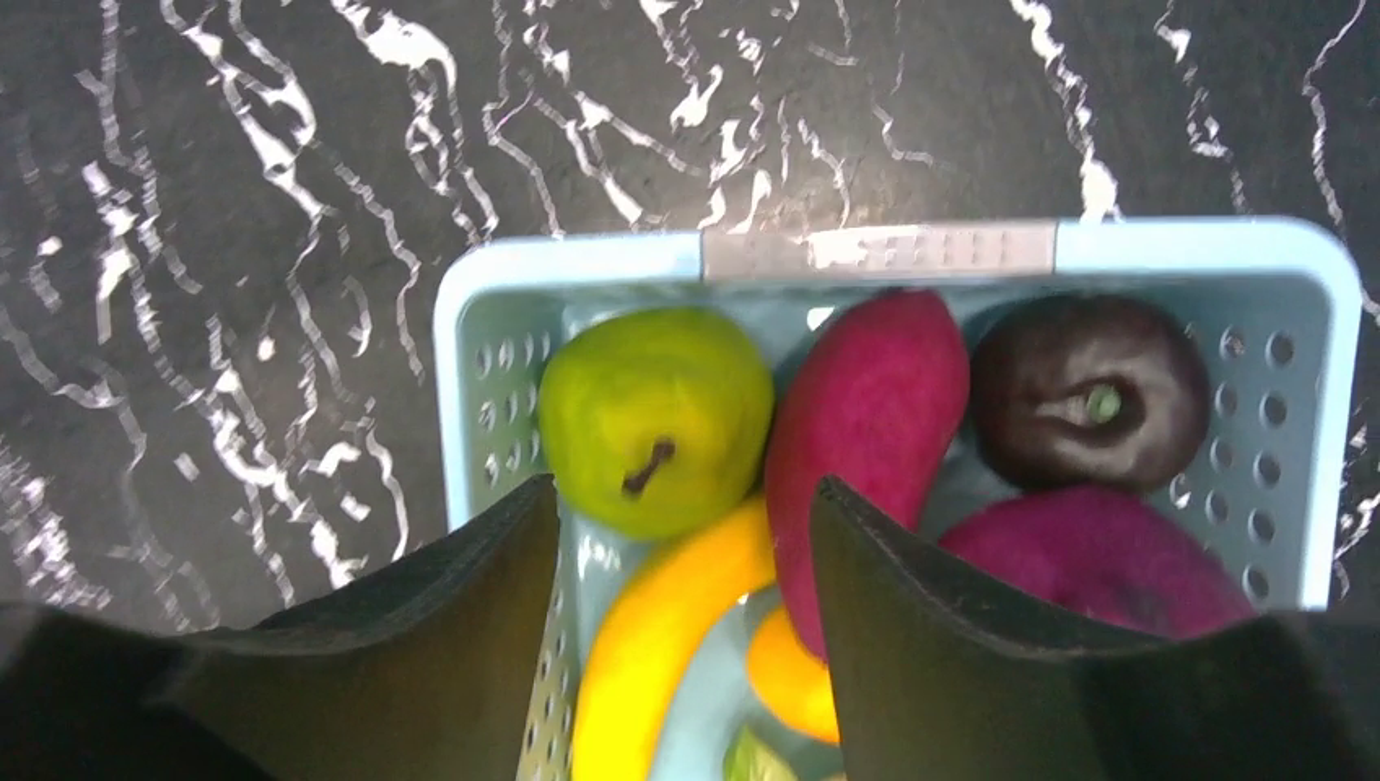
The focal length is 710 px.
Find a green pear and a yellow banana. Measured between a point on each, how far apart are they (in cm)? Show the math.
Green pear: pixel (655, 415), depth: about 18.1 cm
Yellow banana: pixel (651, 651), depth: about 22.8 cm
Difference in the image plane: about 7.8 cm
Depth difference = 22.8 - 18.1 = 4.7 cm
Distance = sqrt(difference in the image plane^2 + depth difference^2) = sqrt(7.8^2 + 4.7^2) = 9.1 cm
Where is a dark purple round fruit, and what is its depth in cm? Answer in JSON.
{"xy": [1083, 391], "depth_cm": 18.3}
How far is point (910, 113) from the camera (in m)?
0.23
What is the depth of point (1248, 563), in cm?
17.7
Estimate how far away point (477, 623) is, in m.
0.09
